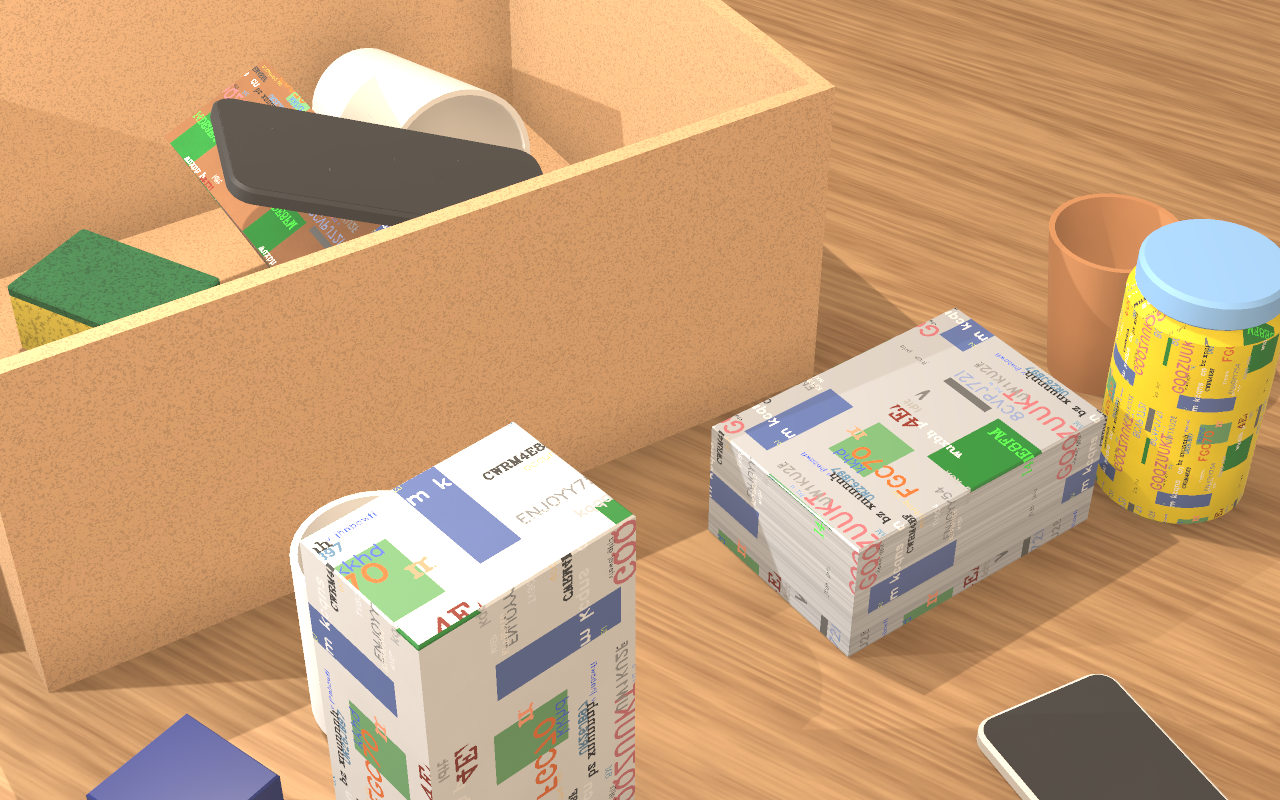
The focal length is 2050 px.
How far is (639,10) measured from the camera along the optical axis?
1043 millimetres

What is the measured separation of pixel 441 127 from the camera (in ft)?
3.70

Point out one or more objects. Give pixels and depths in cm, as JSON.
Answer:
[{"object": "phone", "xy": [353, 164], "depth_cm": 92.5}, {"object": "cup", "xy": [1092, 286], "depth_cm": 97.7}]

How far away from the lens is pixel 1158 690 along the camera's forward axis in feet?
2.88

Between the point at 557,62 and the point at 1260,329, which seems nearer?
the point at 1260,329

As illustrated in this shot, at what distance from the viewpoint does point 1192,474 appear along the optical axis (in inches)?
36.52

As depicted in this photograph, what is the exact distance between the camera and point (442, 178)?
0.94 m

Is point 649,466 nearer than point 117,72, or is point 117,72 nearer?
point 649,466

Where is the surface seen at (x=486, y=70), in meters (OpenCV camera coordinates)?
(-0.089, -0.191, 1.191)

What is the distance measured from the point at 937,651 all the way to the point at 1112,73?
50.8 cm

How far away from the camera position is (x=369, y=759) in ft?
2.43

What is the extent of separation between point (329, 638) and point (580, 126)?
1.633 feet

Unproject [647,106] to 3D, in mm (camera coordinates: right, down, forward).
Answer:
(4, -153, 1071)

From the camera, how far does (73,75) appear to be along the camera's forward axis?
1048 millimetres

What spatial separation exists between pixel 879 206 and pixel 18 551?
53.4 cm

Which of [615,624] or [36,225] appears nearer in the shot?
[615,624]

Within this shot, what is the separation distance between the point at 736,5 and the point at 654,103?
285 millimetres

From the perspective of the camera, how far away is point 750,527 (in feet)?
3.01
